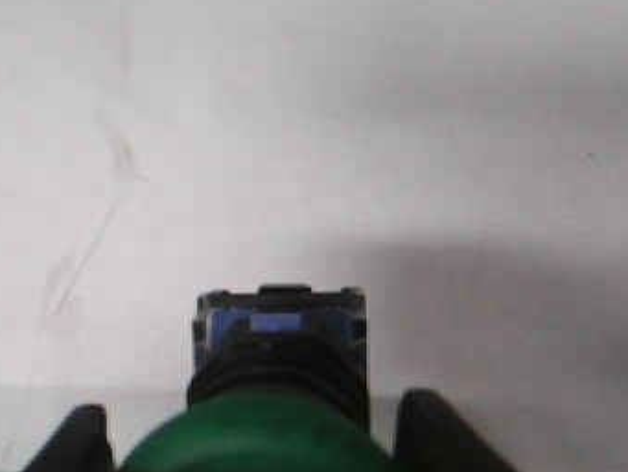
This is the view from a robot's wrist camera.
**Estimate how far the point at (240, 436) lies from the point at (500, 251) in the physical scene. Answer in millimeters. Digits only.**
150

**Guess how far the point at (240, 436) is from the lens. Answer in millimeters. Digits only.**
98

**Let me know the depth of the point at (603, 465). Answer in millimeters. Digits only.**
240

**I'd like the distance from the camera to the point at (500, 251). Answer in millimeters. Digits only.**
237

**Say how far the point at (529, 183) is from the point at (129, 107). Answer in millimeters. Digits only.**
105

